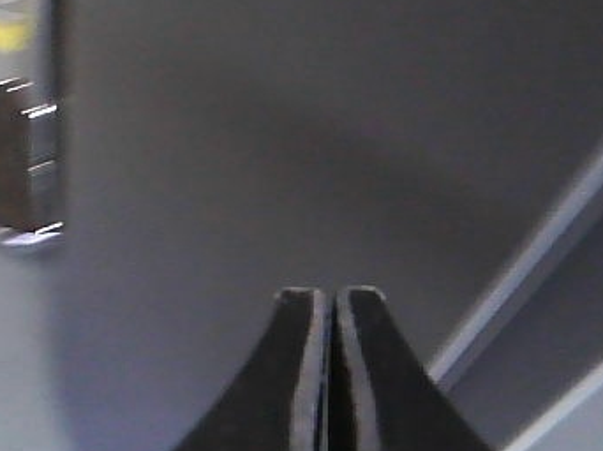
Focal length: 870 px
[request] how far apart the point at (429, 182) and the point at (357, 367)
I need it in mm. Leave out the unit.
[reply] 226
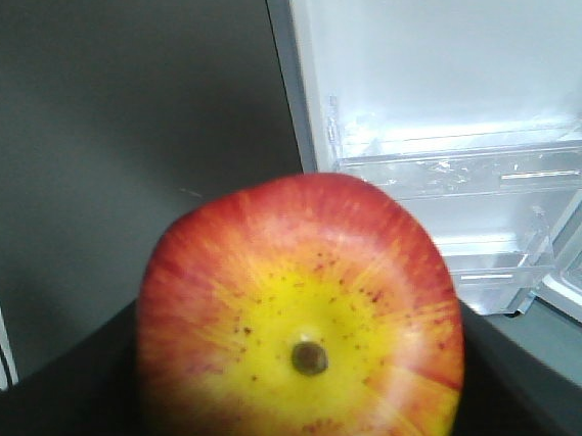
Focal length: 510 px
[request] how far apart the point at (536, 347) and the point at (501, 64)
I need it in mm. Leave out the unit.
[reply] 842
